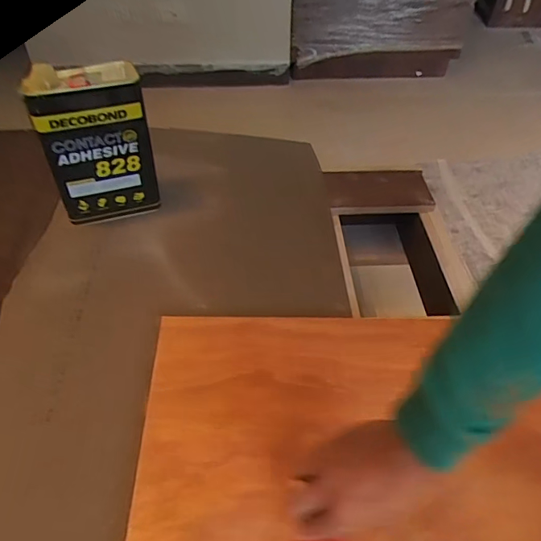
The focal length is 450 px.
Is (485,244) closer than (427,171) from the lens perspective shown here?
Yes

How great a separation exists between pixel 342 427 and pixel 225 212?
470 mm

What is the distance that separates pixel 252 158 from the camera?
1.111 meters

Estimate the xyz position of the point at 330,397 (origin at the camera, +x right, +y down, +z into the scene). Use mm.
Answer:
(78, 166, 587)

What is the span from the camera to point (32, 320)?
0.638 meters

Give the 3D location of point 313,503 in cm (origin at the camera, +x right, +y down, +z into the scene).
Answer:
(4.1, 22.1, 42.6)

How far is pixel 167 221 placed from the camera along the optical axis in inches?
33.10

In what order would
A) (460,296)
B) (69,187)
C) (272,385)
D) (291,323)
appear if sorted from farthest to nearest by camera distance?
(460,296) → (69,187) → (291,323) → (272,385)

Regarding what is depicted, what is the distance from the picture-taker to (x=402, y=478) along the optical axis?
1.291 feet

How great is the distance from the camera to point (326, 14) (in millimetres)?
1654

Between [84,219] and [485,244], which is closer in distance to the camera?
[84,219]

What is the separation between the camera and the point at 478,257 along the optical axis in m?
1.199

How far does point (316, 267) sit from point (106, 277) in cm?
40.3

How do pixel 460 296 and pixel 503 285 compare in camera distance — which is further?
pixel 460 296

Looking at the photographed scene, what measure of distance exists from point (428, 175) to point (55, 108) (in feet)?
3.702

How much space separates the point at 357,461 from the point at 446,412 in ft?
0.354

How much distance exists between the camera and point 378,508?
1.282ft

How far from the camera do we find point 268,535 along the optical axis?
0.470 metres

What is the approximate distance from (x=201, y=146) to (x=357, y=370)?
68.8 cm

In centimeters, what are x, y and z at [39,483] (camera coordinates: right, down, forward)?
(-27.4, 25.3, 53.3)

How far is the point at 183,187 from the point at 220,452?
0.506m

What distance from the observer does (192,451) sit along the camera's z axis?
525mm

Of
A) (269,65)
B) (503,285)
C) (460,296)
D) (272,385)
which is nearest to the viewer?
(503,285)
